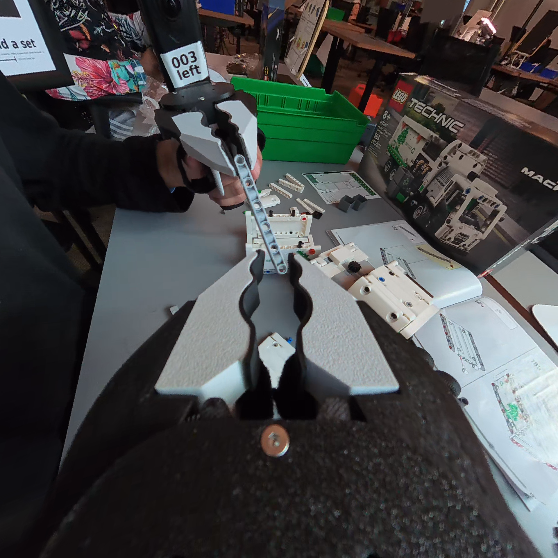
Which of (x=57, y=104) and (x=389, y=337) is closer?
(x=389, y=337)

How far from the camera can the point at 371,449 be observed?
48 millimetres

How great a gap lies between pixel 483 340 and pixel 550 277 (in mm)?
272

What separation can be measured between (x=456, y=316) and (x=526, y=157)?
0.726 feet

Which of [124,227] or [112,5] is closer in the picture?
[124,227]

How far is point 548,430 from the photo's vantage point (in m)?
0.256

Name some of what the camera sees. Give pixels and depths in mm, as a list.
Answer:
- grey table [169, 256]: 324 mm
- long grey holed beam [259, 211]: 163 mm
- green bin [302, 121]: 482 mm
- white panel [276, 347]: 261 mm

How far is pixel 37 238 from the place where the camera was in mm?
236

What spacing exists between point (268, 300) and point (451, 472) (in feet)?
0.863

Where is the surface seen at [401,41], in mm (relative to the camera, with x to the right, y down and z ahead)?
(2283, -4433, 4373)

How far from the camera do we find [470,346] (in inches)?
11.96

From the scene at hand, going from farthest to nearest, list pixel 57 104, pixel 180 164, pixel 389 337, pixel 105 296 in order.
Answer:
pixel 57 104 > pixel 105 296 > pixel 180 164 > pixel 389 337

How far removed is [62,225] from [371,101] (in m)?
3.886

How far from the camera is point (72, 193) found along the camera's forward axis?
0.315 metres

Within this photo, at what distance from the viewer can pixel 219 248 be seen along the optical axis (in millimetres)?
349

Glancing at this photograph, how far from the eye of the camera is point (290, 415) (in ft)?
0.722

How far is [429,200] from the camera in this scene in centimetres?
42.5

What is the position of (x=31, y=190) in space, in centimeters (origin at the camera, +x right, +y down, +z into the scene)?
(-31.5, -11.2, 29.7)
